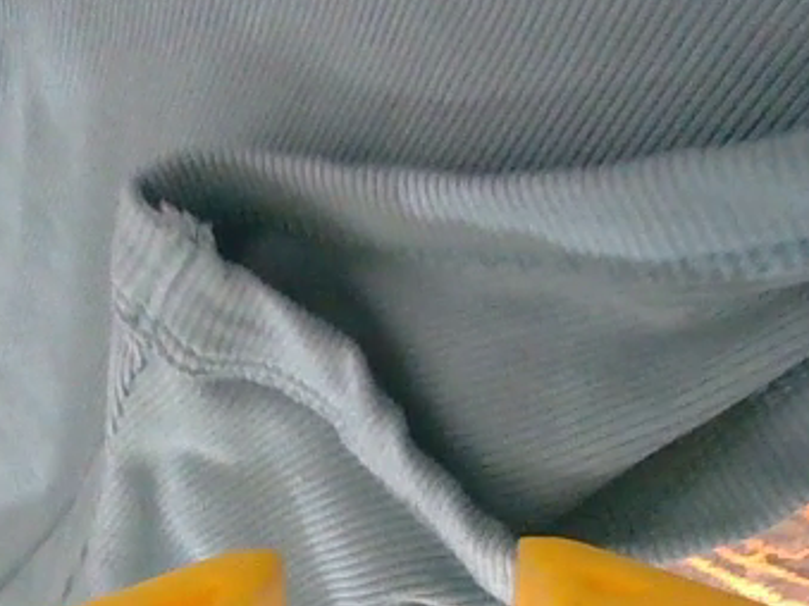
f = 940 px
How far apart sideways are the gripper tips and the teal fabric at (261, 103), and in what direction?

Left 2 centimeters.

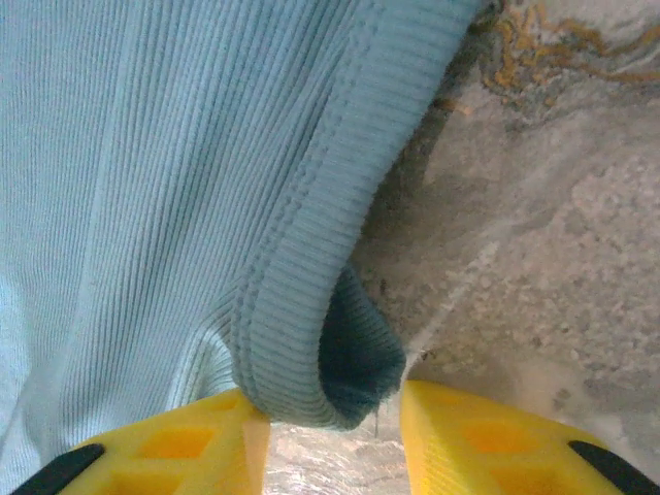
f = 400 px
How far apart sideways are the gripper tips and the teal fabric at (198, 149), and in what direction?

Left 3 centimeters.

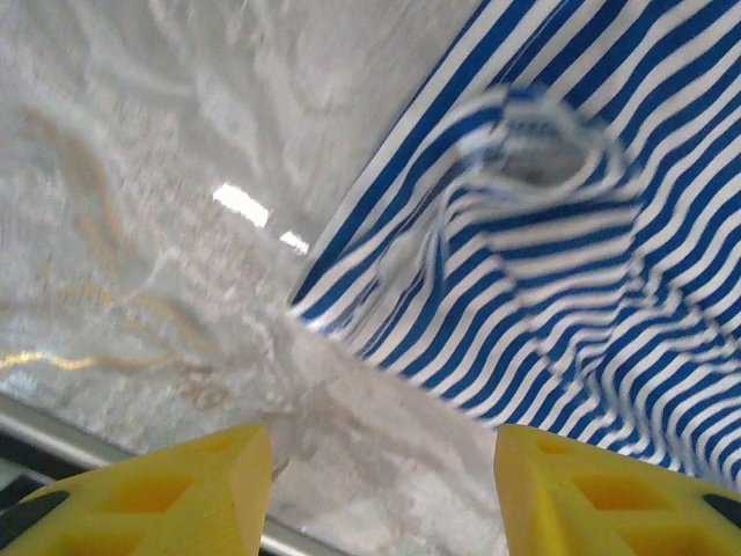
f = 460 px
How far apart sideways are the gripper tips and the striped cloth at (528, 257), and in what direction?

Right 5 centimeters.

